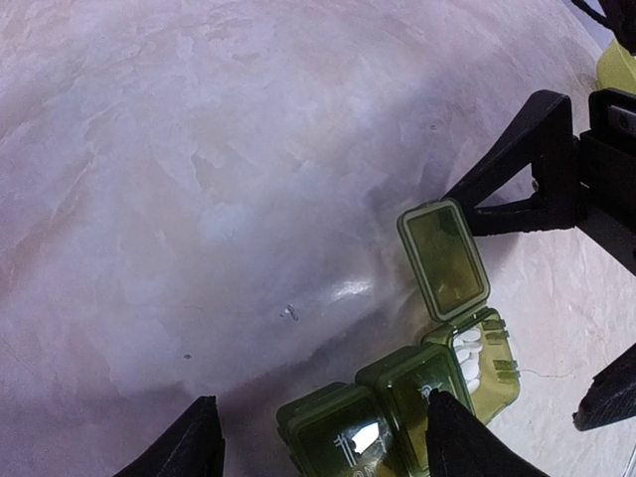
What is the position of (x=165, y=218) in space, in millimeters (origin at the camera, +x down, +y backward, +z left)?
(-7, -108, 51)

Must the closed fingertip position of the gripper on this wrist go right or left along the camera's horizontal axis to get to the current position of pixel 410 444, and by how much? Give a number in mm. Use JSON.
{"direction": "right", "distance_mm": 26}

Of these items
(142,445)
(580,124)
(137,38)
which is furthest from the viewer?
(580,124)

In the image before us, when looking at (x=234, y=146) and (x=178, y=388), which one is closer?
(x=178, y=388)

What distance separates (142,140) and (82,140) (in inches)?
0.93

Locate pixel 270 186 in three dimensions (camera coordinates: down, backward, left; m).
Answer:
(-0.019, -0.123, 0.017)

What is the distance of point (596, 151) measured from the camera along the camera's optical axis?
0.099m

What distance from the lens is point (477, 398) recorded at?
10.7 cm

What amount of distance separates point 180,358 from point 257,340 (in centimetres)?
2.6

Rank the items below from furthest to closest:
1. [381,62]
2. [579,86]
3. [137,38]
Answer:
[579,86], [381,62], [137,38]

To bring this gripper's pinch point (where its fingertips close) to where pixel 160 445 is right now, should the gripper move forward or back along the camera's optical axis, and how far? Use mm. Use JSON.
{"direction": "back", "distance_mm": 30}

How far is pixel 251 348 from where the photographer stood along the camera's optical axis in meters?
0.107

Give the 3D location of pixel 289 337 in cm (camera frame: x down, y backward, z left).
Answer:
(3.2, -11.2, 1.0)

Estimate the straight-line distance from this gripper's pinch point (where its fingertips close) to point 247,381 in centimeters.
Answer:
2.7

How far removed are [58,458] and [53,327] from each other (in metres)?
0.045

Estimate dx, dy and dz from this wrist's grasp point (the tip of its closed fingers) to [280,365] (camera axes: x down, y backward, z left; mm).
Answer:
(-10, -15, 14)

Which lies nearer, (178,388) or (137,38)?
(178,388)

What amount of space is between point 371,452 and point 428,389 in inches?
1.02

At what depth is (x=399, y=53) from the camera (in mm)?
164

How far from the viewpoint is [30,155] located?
3.75 inches

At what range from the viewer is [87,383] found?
0.087m

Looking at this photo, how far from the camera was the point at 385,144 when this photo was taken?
0.144m

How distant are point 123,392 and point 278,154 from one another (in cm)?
9.8

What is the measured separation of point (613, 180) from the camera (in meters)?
0.097

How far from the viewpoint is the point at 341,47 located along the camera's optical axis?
15.2 centimetres

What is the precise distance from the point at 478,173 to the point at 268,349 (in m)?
0.101

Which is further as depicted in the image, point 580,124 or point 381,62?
point 580,124
